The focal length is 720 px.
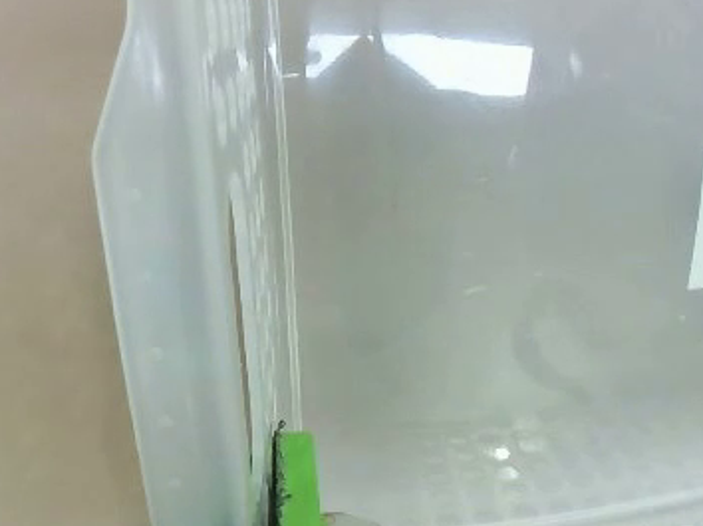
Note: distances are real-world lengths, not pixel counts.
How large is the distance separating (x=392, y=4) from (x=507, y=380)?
0.105 meters

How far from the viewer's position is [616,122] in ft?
0.555

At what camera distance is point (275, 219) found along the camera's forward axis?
171 millimetres

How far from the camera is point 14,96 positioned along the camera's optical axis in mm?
156

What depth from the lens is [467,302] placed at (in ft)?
0.594

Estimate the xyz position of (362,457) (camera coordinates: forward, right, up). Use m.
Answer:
(0.209, 0.004, -0.058)

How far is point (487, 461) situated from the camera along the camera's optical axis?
0.706 ft

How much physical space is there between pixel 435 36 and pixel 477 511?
0.480 ft

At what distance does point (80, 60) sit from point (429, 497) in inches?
6.38

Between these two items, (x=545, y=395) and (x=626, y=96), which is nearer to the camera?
(x=626, y=96)

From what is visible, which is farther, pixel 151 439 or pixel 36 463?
pixel 36 463

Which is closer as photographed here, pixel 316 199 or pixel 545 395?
pixel 316 199

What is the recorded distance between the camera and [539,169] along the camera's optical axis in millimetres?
171

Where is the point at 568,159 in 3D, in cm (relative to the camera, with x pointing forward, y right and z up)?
(17.1, 5.4, 2.5)

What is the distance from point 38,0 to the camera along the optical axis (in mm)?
148

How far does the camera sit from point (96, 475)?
0.639 feet

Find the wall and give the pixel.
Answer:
(203,272)

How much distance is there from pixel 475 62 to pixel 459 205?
3.4 cm
